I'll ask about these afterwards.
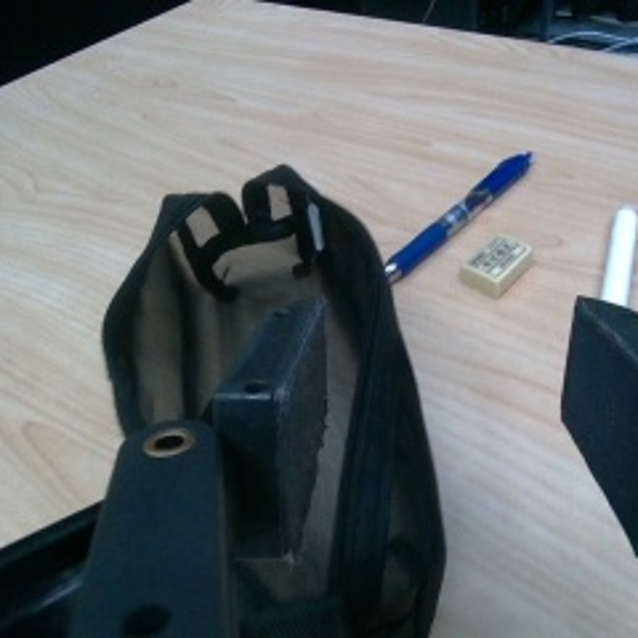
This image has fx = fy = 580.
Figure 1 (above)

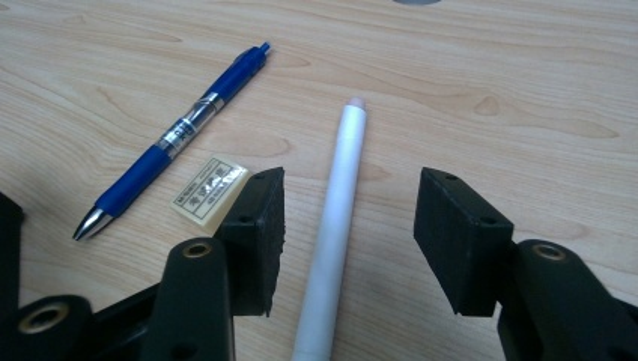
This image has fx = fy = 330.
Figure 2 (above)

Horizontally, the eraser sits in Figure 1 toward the right.
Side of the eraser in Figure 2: left.
